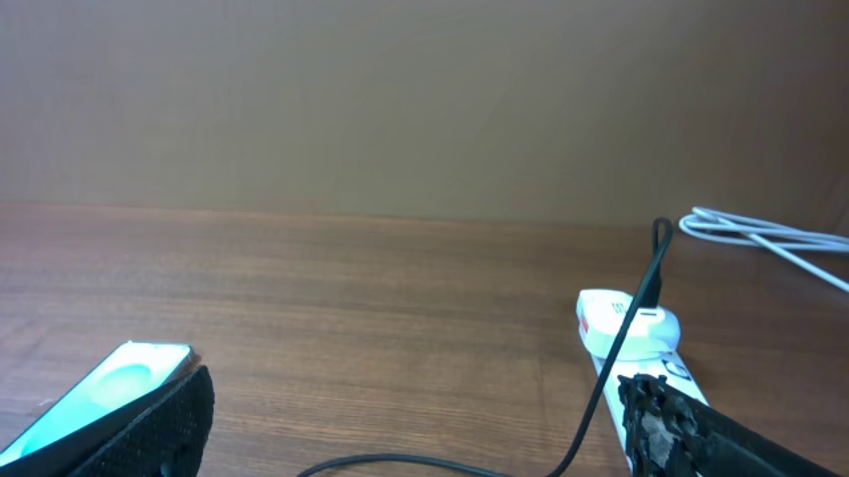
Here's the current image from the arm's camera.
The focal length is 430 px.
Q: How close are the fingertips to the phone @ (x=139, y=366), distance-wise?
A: 0.344 metres.
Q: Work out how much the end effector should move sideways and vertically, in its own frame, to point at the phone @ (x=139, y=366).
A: 0.228 metres to the left and 0.167 metres down.
